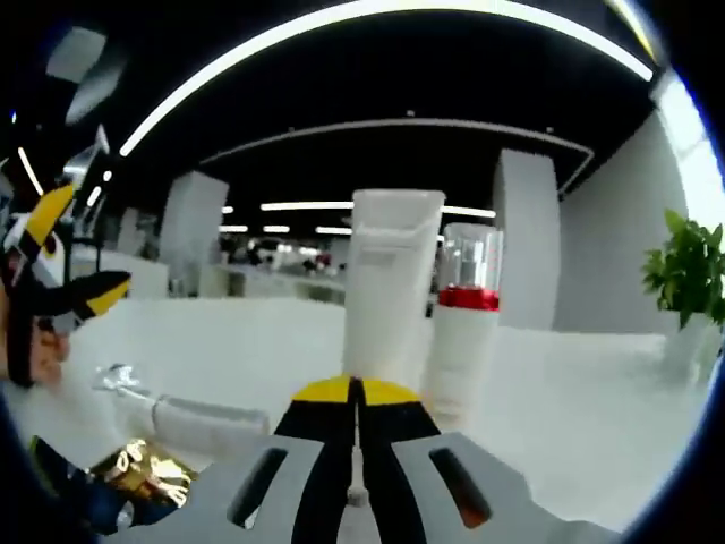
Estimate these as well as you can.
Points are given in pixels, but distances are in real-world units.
For the log: distance between pixel x=224, y=372 and pixel x=196, y=308?
Answer: About 388 mm.
Depth of pixel x=395, y=203 from the viewer?
Answer: About 137 mm.
In terms of depth, which comes first from the camera: pixel x=420, y=228 or pixel x=196, y=308?
Answer: Pixel x=420, y=228.
Could you estimate how far pixel x=158, y=288 is from the camera?
Answer: About 1455 mm.
Work out whether pixel x=445, y=370 or pixel x=224, y=372 is the more distant one.
Answer: Pixel x=224, y=372.
Would you say pixel x=196, y=413 sits under 200 mm away from the camera? Write 1 for yes and 0 for no.
Answer: 1
